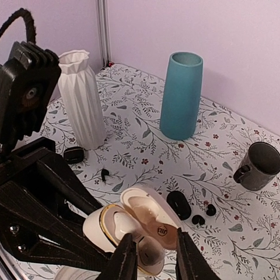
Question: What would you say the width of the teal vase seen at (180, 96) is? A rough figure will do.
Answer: The real-world width of the teal vase seen at (180, 96) is close to 84 mm.

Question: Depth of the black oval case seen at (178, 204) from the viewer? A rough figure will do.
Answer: The black oval case seen at (178, 204) has a depth from the camera of 385 mm.

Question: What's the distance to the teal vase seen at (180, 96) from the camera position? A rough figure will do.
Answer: The camera is separated from the teal vase seen at (180, 96) by 421 mm.

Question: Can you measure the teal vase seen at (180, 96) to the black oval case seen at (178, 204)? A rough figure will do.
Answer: As the crow flies, the teal vase seen at (180, 96) to the black oval case seen at (178, 204) is 226 mm.

